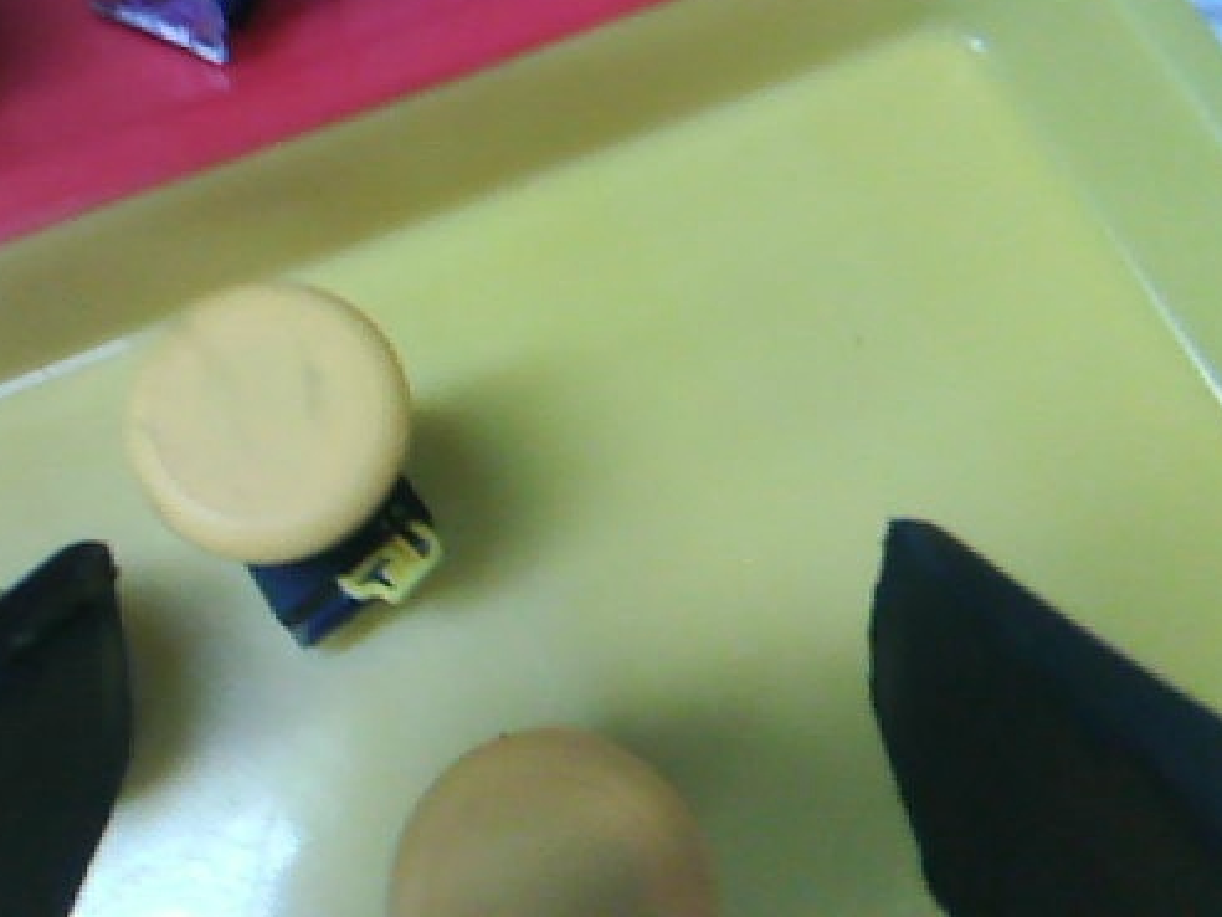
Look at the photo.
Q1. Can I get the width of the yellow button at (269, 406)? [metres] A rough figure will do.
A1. 0.04 metres

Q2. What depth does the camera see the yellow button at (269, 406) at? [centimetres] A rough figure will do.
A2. 16 centimetres

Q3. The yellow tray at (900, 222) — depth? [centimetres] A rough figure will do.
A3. 26 centimetres

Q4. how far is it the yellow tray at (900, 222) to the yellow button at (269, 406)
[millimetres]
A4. 151 millimetres

